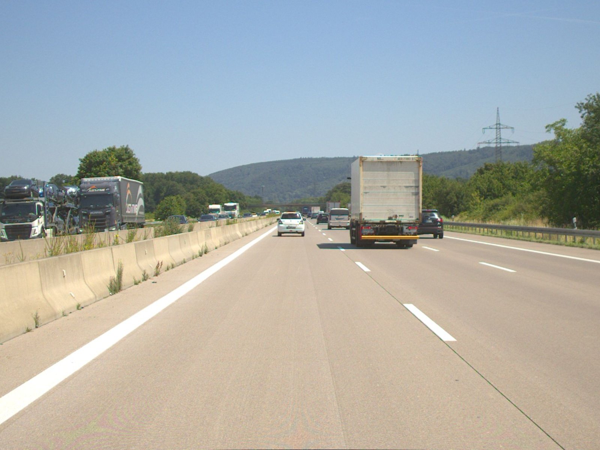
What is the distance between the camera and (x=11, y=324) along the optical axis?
15.1 m

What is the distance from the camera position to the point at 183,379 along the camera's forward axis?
11.7m

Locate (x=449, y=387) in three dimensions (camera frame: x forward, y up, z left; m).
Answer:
(11.18, -1.41, -1.31)

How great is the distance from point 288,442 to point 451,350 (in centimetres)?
602

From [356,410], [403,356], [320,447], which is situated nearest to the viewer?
[320,447]

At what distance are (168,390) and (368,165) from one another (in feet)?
144

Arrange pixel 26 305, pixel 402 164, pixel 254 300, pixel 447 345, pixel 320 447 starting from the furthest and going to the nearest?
1. pixel 402 164
2. pixel 254 300
3. pixel 26 305
4. pixel 447 345
5. pixel 320 447

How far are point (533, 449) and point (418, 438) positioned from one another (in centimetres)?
82

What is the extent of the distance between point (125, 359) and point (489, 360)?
12.2ft

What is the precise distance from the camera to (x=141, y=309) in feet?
65.7

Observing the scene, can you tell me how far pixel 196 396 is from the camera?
1068cm

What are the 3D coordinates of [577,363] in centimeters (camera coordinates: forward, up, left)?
(1307, -140, -283)

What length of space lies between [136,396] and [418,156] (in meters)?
41.6

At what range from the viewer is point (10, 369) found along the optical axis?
12.4 m

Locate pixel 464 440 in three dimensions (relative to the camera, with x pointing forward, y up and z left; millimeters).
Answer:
(8649, -1442, -1111)

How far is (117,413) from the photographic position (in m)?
9.82

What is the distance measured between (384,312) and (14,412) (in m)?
10.3

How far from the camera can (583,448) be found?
27.3 feet

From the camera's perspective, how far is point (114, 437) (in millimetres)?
8650

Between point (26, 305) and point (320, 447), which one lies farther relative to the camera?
point (26, 305)

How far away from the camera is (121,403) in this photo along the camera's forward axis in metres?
10.2

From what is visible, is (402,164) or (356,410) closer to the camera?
(356,410)

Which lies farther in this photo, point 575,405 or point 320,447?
point 575,405
